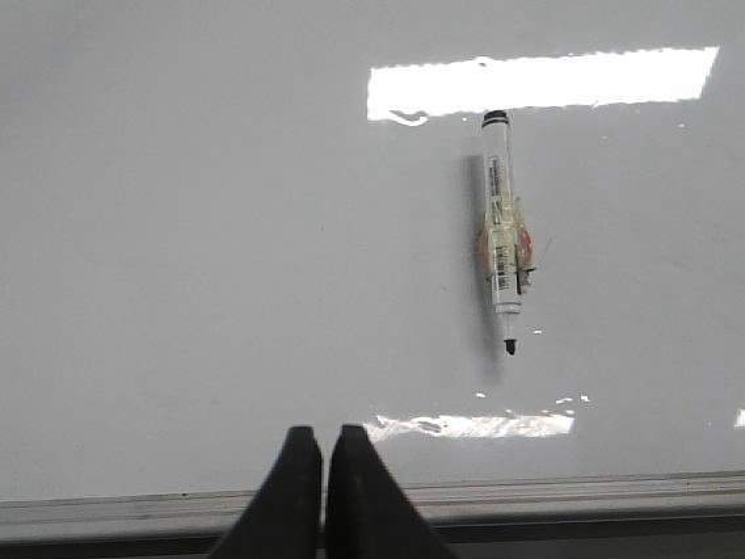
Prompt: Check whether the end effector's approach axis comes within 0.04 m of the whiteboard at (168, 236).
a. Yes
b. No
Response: b. No

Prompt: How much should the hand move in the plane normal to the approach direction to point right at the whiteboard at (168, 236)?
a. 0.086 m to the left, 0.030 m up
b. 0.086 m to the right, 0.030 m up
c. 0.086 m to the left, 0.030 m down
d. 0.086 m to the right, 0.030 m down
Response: c. 0.086 m to the left, 0.030 m down

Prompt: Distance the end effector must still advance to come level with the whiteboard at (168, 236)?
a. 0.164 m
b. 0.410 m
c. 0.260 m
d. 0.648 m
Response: c. 0.260 m

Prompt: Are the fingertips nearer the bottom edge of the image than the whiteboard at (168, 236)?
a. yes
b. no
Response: a. yes

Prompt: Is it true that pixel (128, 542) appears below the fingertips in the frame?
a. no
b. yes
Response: b. yes

